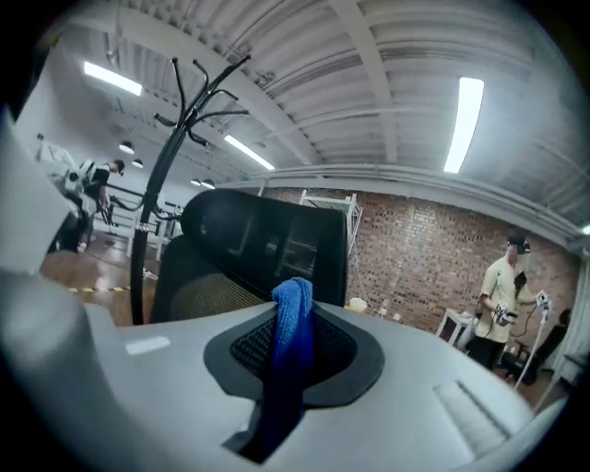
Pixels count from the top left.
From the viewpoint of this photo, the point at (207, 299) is 0.23 m away.
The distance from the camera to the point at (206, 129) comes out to 2.59 m.
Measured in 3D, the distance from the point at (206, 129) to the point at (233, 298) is 4.14 m.
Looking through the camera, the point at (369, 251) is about 2.35 m away.
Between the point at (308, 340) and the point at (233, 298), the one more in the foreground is the point at (308, 340).
